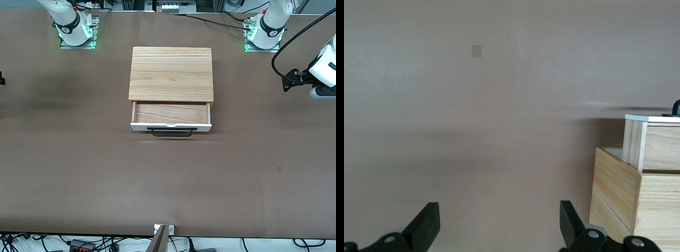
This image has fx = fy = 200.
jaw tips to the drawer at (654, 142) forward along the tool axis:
261 millimetres
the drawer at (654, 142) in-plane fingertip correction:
Right: 305 millimetres, up: 10 millimetres
